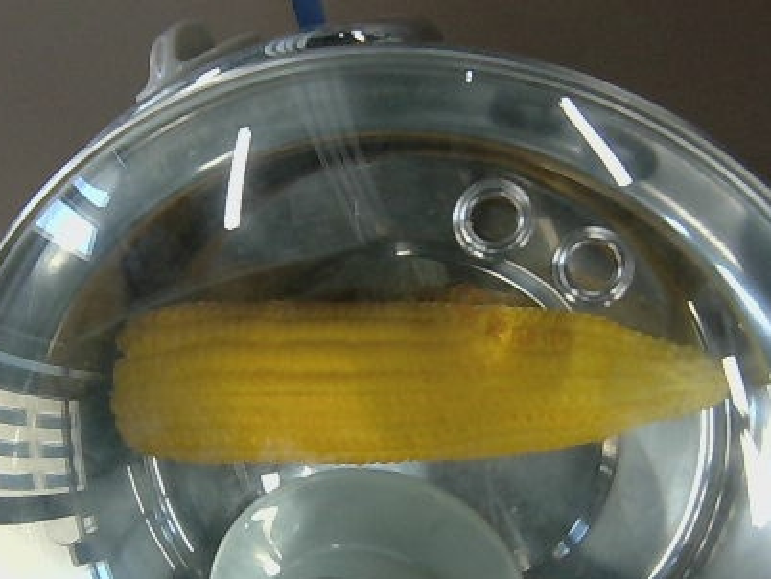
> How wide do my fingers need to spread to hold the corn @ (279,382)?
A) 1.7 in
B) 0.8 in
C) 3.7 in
A)
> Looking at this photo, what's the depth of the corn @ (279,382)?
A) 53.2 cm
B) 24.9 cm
B)
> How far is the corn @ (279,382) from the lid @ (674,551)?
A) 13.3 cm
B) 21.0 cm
A)
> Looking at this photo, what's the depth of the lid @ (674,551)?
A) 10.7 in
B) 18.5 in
A)
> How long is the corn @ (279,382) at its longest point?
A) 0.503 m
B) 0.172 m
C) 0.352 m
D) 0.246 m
B)
